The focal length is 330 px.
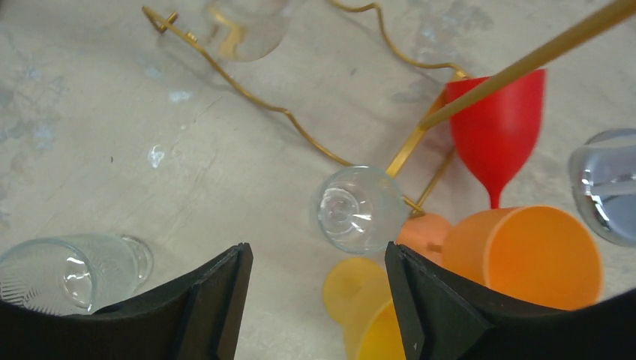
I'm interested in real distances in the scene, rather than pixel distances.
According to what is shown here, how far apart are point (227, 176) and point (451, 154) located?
0.253m

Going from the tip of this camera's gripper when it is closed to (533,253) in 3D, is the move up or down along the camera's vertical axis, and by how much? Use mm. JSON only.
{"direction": "down", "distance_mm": 25}

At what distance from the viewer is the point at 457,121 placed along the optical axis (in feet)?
0.997

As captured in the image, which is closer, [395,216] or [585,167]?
[395,216]

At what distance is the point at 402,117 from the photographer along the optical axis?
14.78 inches

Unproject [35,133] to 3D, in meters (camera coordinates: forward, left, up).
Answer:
(0.320, 0.287, 0.051)

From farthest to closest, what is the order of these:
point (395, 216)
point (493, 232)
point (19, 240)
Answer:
point (19, 240) → point (395, 216) → point (493, 232)

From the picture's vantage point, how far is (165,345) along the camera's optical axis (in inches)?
2.65

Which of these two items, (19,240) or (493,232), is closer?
(493,232)

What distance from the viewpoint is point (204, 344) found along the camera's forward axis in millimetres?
90

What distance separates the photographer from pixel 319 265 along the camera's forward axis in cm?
34.8

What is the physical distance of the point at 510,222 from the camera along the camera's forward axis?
23.6cm

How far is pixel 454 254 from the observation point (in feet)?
0.761

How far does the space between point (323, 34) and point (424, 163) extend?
7.37 inches

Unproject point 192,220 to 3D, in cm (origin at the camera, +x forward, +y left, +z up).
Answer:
(33.4, 13.5, -3.7)

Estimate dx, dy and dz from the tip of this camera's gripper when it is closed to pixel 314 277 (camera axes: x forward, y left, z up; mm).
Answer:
(198, 8, -72)

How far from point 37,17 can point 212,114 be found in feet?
0.654

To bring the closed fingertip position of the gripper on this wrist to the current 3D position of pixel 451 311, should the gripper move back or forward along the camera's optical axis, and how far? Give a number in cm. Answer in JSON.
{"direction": "back", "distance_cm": 6.9}

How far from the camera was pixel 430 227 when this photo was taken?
0.363 meters

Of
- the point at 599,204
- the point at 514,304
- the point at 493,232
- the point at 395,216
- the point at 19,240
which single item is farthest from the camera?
the point at 599,204

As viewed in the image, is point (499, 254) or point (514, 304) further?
point (499, 254)

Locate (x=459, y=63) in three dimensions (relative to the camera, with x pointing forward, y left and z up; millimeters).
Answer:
(392, -164, 147)

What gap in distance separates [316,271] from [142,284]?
0.174 metres

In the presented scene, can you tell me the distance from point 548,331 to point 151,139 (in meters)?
0.364

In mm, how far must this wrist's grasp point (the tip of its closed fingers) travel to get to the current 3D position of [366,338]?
81

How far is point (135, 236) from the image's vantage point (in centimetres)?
32.5

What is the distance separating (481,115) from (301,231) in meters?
0.206
